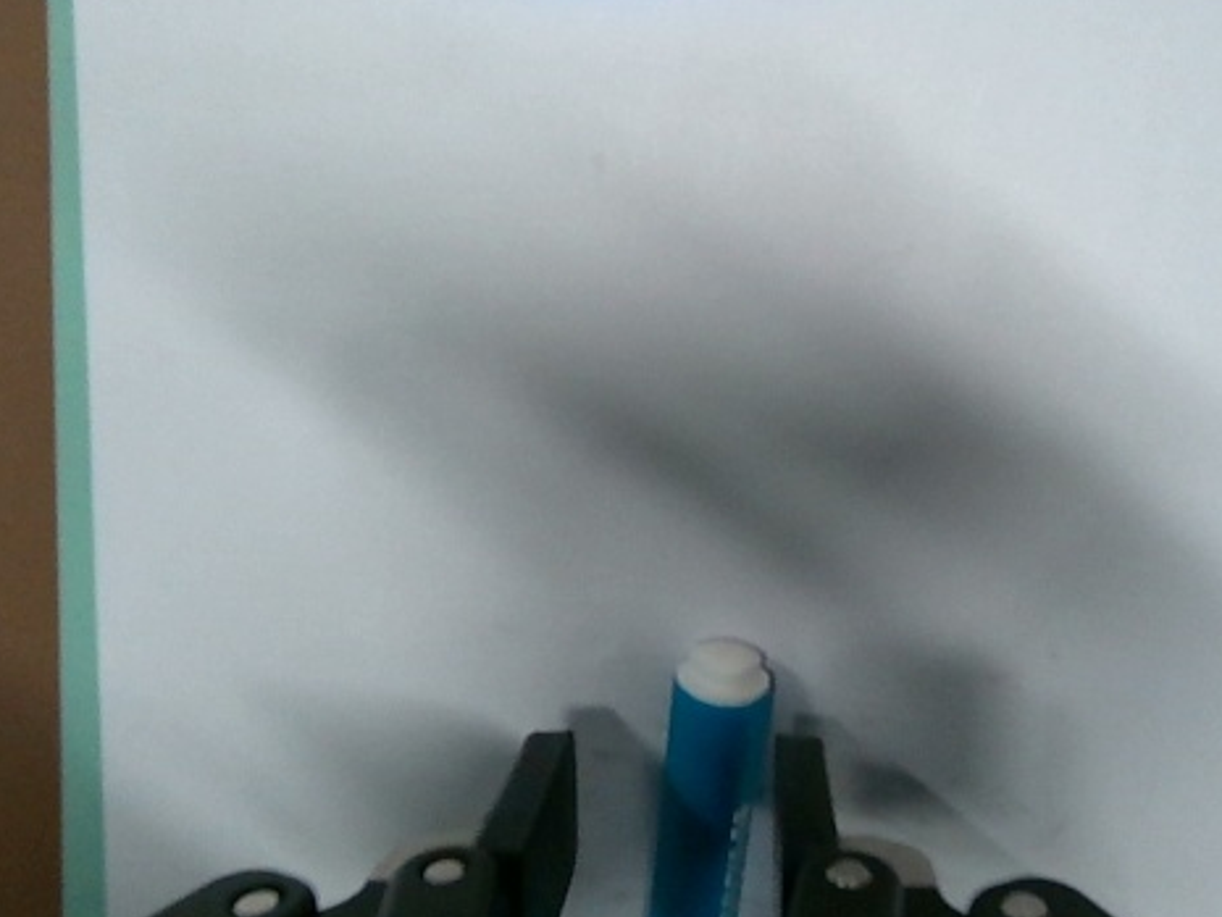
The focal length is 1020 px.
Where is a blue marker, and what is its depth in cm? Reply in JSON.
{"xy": [708, 847], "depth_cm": 16.3}
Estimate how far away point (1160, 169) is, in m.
0.152
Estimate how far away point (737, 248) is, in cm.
15.9
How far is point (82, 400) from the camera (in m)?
0.172
